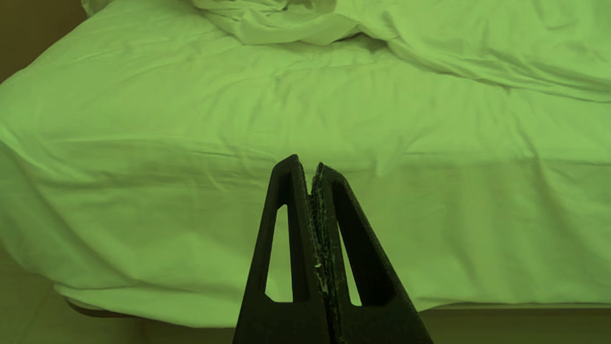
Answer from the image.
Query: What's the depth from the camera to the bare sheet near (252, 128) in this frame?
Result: 0.478 m
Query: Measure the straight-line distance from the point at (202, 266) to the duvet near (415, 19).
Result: 0.473 m
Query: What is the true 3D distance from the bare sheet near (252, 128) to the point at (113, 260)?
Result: 0.241 m
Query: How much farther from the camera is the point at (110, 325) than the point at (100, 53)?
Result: 0.258 m
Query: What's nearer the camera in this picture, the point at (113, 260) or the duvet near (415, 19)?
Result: the point at (113, 260)
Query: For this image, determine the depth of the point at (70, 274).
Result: 0.530 m
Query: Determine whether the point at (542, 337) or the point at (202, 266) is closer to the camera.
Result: the point at (202, 266)
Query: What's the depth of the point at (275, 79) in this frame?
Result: 0.551 m
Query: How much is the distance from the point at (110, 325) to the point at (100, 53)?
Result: 0.571 m
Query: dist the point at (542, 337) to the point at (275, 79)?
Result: 0.657 m
